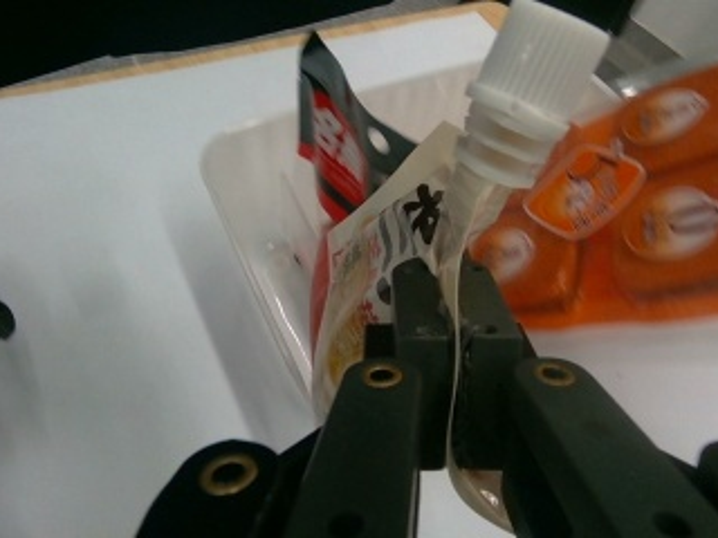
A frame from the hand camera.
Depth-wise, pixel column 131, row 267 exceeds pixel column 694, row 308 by 4.8 inches.
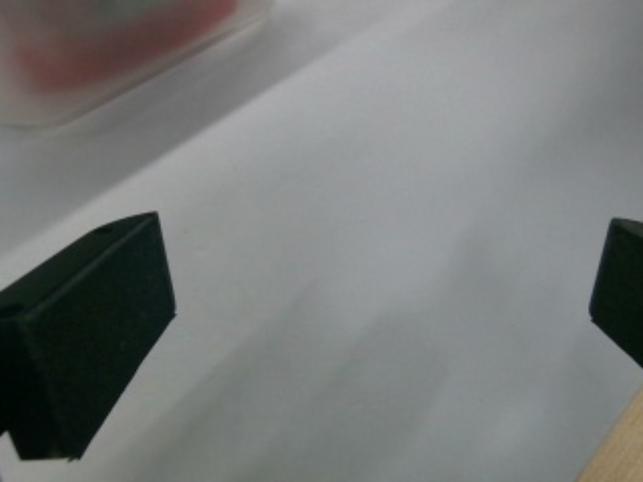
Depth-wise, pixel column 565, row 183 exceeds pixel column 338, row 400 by 1.3 inches.
